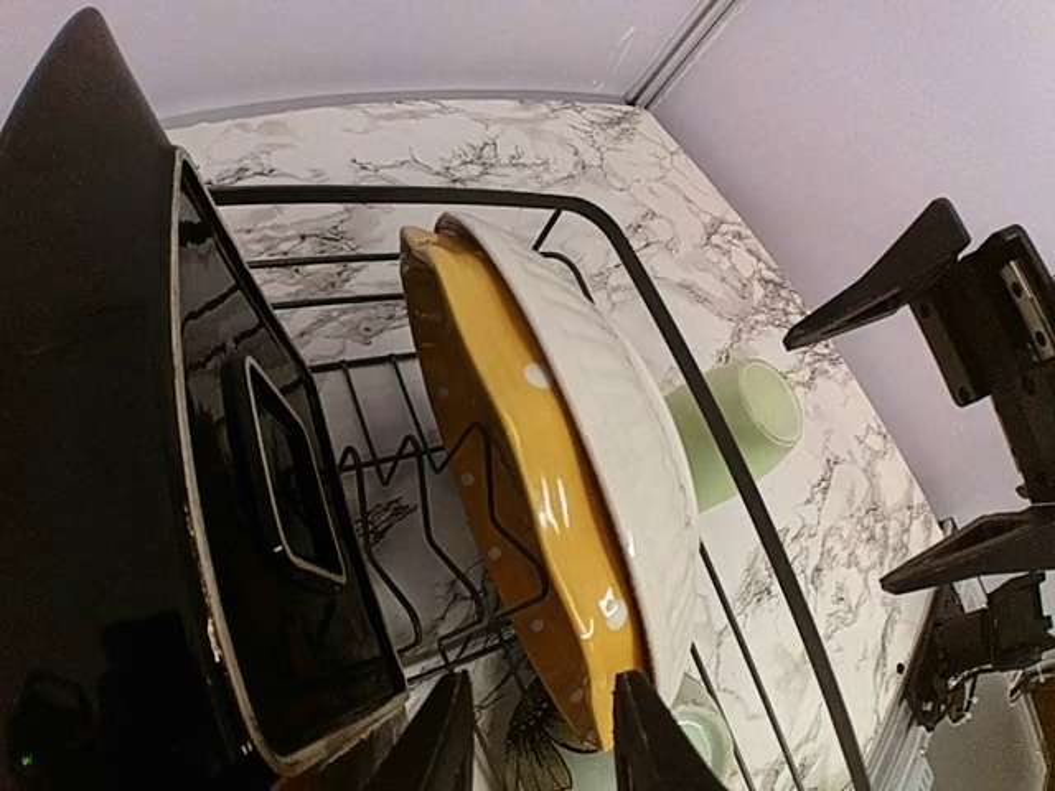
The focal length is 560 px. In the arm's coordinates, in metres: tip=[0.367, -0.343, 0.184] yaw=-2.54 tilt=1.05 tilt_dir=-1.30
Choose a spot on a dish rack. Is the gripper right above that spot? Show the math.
Dish rack: pixel (485, 635)
Where the gripper would land: (361, 699)
Offset right in the picture ≈ 0.062 m
Offset up in the picture ≈ 0.037 m
Picture right, in the arm's axes = (cos(yaw), sin(yaw)) = (cos(-2.54), sin(-2.54)) = (-0.824, -0.566)
Picture up, in the arm's axes = (-sin(yaw), cos(yaw)) = (0.566, -0.824)
Move = offset right * picture right + offset up * picture up = 0.062 * (-0.824, -0.566) + 0.037 * (0.566, -0.824) = (-0.030, -0.066) m
Target = tip + move = (0.367, -0.343) + (-0.030, -0.066) = (0.337, -0.409) m
Length of the move = sqrt((-0.030)^2 + (-0.066)^2) = 0.072 m
Lined up (within 0.02 m)? 0.072 >= 0.02, so no
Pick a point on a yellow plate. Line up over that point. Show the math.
Yellow plate: pixel (599, 613)
Where the gripper would land: (361, 699)
Offset right in the picture ≈ 0.017 m
Offset up in the picture ≈ 0.018 m
Picture right, in the arm's axes = (cos(yaw), sin(yaw)) = (cos(-2.54), sin(-2.54)) = (-0.824, -0.566)
Picture up, in the arm's axes = (-sin(yaw), cos(yaw)) = (0.566, -0.824)
Move = offset right * picture right + offset up * picture up = 0.017 * (-0.824, -0.566) + 0.018 * (0.566, -0.824) = (-0.004, -0.024) m
Target = tip + move = (0.367, -0.343) + (-0.004, -0.024) = (0.363, -0.367) m
Length of the move = sqrt((-0.004)^2 + (-0.024)^2) = 0.024 m
Lined up already (within 0.02 m)? 0.024 >= 0.02, so no
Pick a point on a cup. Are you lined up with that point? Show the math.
Cup: pixel (752, 394)
Where the gripper would land: (361, 699)
Offset right in the picture ≈ 0.175 m
Offset up in the picture ≈ 0.155 m
Picture right, in the arm's axes = (cos(yaw), sin(yaw)) = (cos(-2.54), sin(-2.54)) = (-0.824, -0.566)
Picture up, in the arm's axes = (-sin(yaw), cos(yaw)) = (0.566, -0.824)
Move = offset right * picture right + offset up * picture up = 0.175 * (-0.824, -0.566) + 0.155 * (0.566, -0.824) = (-0.056, -0.227) m
Target = tip + move = (0.367, -0.343) + (-0.056, -0.227) = (0.311, -0.570) m
Length of the move = sqrt((-0.056)^2 + (-0.227)^2) = 0.234 m
Lined up (within 0.02 m)? 0.234 >= 0.02, so no
